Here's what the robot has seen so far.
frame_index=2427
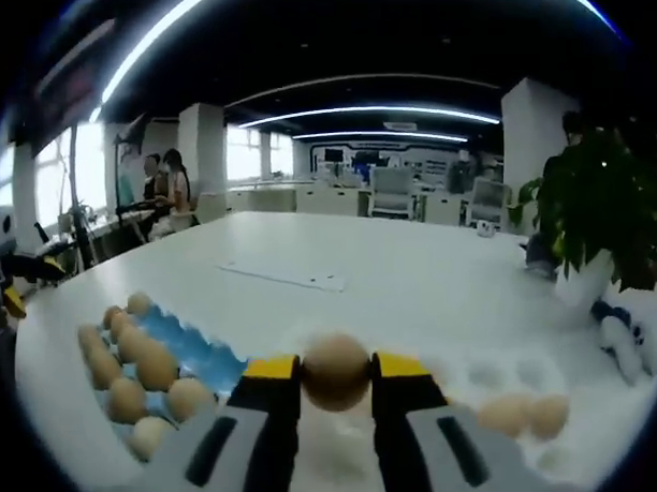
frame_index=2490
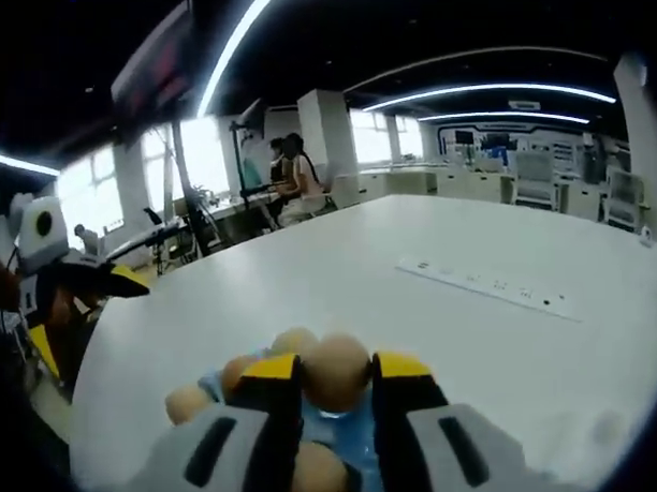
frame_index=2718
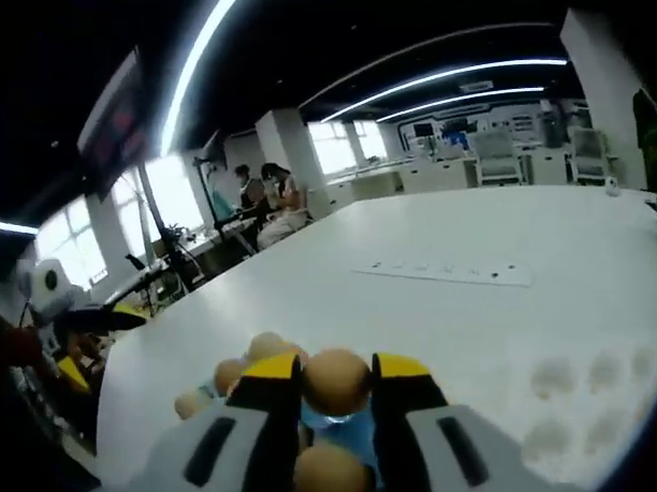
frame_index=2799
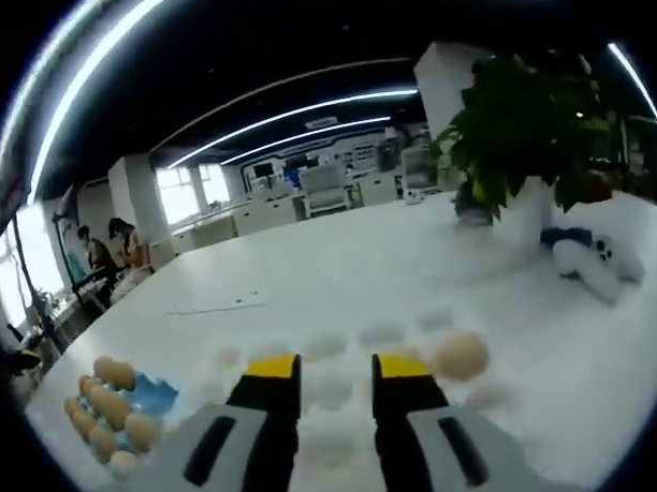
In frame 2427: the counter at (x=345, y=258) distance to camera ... 0.481 meters
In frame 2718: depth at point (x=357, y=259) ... 0.433 meters
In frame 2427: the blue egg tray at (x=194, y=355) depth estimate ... 0.181 meters
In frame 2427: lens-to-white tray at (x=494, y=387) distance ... 0.142 meters
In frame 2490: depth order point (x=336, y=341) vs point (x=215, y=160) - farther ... point (x=215, y=160)
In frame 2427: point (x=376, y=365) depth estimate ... 0.096 meters
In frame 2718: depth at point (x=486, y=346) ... 0.153 meters
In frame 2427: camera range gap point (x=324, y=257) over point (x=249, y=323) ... 0.224 meters
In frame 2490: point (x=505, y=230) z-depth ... 0.401 meters
